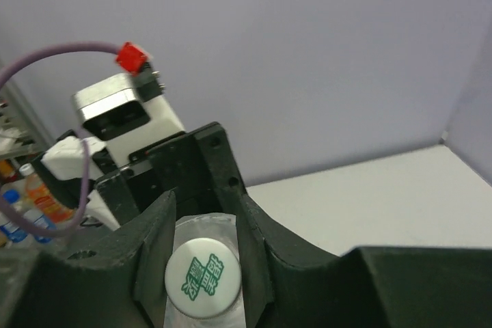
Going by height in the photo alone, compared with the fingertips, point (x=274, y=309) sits lower.
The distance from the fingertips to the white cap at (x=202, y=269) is 4.5 centimetres.
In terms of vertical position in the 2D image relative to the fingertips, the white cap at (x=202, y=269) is further down.
